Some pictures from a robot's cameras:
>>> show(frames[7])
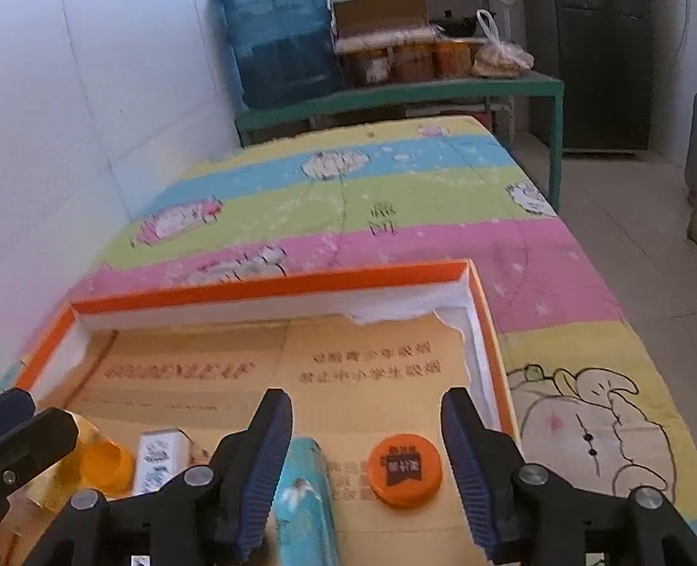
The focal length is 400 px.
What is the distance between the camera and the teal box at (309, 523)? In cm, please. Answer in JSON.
{"answer_cm": 12.9}
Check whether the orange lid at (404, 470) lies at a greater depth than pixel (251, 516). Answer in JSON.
{"answer": true}
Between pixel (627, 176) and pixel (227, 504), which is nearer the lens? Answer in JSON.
{"answer": "pixel (227, 504)"}
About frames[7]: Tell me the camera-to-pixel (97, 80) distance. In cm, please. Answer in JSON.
{"answer_cm": 42.2}
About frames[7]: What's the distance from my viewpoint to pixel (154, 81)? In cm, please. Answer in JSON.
{"answer_cm": 56.4}
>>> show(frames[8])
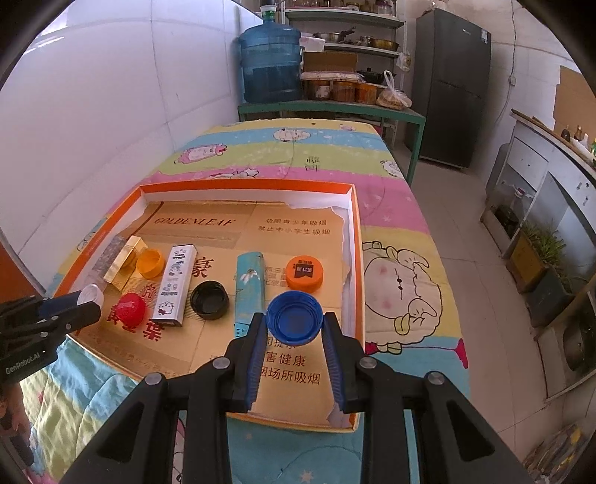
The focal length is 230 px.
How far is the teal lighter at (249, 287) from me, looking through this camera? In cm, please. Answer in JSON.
{"answer_cm": 16.9}
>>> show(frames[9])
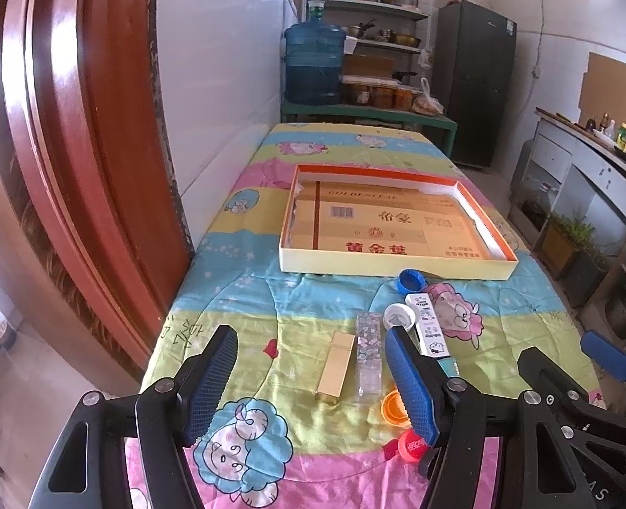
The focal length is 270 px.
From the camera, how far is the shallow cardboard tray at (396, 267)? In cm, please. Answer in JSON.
{"answer_cm": 28.8}
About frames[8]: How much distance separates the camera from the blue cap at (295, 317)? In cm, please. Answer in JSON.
{"answer_cm": 12.8}
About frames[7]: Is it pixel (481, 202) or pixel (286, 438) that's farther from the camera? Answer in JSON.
{"answer": "pixel (481, 202)"}
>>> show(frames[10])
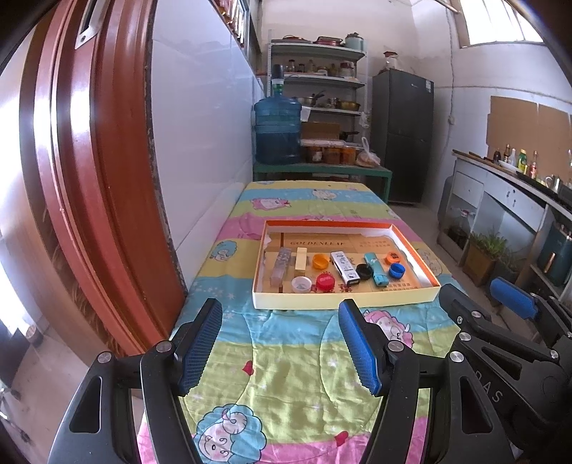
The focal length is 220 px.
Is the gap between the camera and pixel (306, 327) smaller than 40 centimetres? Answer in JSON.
{"answer": true}
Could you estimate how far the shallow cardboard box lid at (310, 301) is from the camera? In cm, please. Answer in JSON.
{"answer_cm": 29.2}
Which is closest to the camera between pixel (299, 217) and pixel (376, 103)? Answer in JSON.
{"answer": "pixel (299, 217)"}
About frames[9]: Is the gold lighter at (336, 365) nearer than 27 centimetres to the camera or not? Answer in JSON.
{"answer": true}
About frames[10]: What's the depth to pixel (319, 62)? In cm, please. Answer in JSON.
{"answer_cm": 182.7}
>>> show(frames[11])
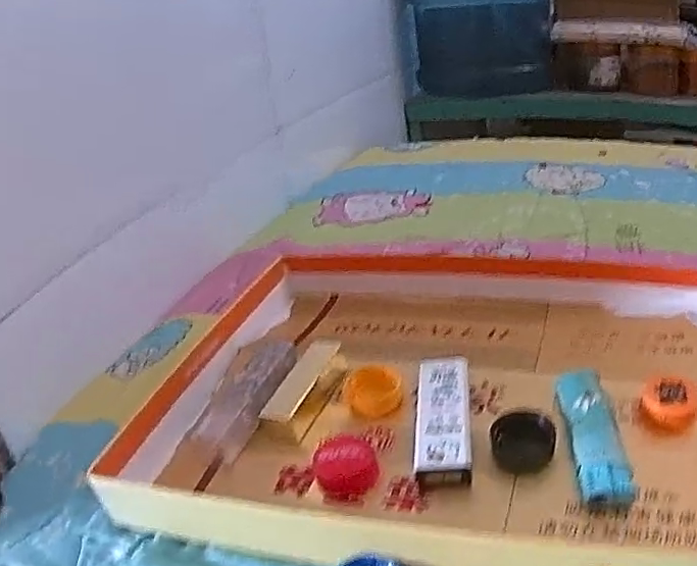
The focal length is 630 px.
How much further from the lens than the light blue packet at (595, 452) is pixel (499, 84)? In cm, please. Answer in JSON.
{"answer_cm": 84.4}
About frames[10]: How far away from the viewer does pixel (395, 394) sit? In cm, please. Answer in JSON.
{"answer_cm": 5.0}
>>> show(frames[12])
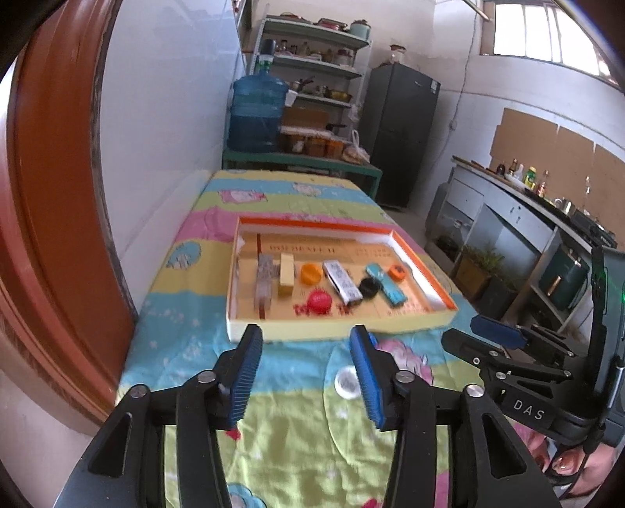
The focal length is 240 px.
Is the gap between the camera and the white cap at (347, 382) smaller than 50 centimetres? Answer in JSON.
{"answer": true}
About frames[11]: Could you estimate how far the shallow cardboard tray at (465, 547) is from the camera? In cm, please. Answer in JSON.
{"answer_cm": 19.8}
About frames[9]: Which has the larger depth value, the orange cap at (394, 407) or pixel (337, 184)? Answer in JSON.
{"answer": "pixel (337, 184)"}
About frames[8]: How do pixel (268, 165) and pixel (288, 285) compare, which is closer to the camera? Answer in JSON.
{"answer": "pixel (288, 285)"}
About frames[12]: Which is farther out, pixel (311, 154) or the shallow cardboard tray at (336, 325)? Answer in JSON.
{"answer": "pixel (311, 154)"}
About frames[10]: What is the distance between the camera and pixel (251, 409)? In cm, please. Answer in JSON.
{"answer_cm": 17.9}
